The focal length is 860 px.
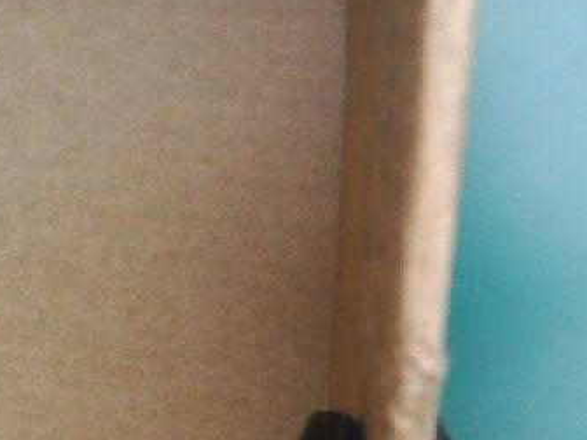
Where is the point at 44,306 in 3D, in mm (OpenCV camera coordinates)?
(-49, 17, 175)

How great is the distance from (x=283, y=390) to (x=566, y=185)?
7.3 centimetres

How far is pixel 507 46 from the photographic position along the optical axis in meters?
0.18

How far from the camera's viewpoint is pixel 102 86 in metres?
0.16

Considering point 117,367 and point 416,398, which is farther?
point 117,367

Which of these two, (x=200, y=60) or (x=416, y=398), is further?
(x=200, y=60)

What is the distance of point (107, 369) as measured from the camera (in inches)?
6.94

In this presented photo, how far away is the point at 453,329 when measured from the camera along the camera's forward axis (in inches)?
7.35

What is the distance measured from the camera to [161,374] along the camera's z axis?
0.17 m

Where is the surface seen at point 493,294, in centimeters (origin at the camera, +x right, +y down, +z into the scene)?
(4.3, 1.6, 18.4)

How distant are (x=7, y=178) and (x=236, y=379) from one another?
2.30 inches

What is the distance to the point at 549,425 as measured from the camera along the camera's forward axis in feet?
0.61

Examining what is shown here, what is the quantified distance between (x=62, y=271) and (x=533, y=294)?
9.8 cm

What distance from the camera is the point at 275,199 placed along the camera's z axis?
0.545ft

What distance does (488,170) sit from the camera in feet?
0.59

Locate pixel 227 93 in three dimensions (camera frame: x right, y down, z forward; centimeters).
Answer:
(-1.2, -2.3, 16.2)

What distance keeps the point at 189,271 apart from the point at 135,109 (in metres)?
0.03

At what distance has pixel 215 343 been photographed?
0.567 feet

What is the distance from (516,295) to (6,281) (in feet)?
0.34
